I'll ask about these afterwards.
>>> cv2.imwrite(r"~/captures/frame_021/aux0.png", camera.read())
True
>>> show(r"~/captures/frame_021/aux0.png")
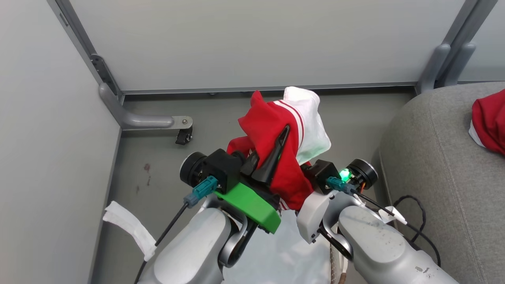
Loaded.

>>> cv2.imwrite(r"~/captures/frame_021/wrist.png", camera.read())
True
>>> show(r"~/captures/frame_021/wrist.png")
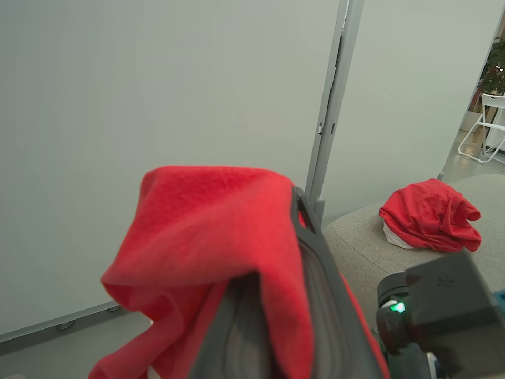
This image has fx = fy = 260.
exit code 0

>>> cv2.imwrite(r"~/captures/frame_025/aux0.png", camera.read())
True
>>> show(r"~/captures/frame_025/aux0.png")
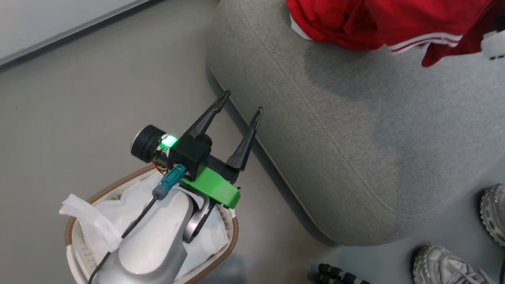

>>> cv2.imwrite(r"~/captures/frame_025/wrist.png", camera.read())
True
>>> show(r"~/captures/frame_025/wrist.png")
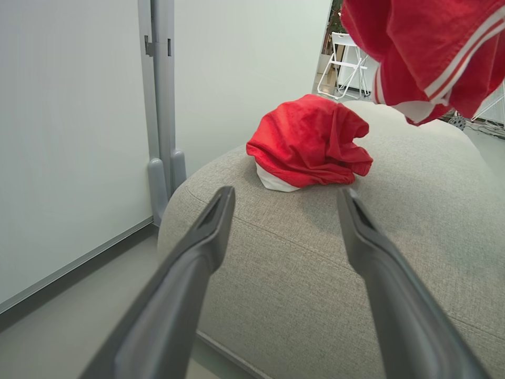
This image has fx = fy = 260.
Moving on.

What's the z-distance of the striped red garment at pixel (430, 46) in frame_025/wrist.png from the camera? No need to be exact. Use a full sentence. Along the camera's viewing axis, the striped red garment at pixel (430, 46) in frame_025/wrist.png is 19 cm out.
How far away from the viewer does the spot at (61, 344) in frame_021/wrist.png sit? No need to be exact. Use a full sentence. The range from the camera to the spot at (61, 344) in frame_021/wrist.png is 60 cm.
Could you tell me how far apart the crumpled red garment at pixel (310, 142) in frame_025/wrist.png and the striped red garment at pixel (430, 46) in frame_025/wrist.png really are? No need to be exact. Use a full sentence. As the crow flies, the crumpled red garment at pixel (310, 142) in frame_025/wrist.png to the striped red garment at pixel (430, 46) in frame_025/wrist.png is 15 cm.
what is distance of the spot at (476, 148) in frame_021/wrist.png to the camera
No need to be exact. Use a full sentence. The camera depth at the spot at (476, 148) in frame_021/wrist.png is 308 cm.
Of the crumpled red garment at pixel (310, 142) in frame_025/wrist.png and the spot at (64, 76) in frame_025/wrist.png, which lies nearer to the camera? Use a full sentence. Looking at the crumpled red garment at pixel (310, 142) in frame_025/wrist.png and the spot at (64, 76) in frame_025/wrist.png, what sits nearer the lens is the crumpled red garment at pixel (310, 142) in frame_025/wrist.png.
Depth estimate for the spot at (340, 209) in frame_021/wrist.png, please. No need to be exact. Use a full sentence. Measured from the camera, the spot at (340, 209) in frame_021/wrist.png is 96 cm away.
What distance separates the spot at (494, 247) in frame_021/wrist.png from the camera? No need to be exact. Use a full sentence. The distance between the lens and the spot at (494, 247) in frame_021/wrist.png is 44 cm.
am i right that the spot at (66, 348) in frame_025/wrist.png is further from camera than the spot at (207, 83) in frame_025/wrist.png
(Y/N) N
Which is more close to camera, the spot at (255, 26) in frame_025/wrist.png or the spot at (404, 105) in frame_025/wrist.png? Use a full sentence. Of the spot at (255, 26) in frame_025/wrist.png and the spot at (404, 105) in frame_025/wrist.png, the shallower in depth is the spot at (404, 105) in frame_025/wrist.png.
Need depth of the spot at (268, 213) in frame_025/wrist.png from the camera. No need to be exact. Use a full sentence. The distance between the lens and the spot at (268, 213) in frame_025/wrist.png is 32 cm.
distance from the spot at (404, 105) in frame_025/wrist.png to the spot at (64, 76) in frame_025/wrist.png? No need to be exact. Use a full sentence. The estimated distance from the spot at (64, 76) in frame_025/wrist.png to the spot at (404, 105) in frame_025/wrist.png is 49 cm.
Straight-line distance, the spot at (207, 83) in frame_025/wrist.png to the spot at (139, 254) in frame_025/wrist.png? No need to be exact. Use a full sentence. The spot at (207, 83) in frame_025/wrist.png and the spot at (139, 254) in frame_025/wrist.png are 47 cm apart.
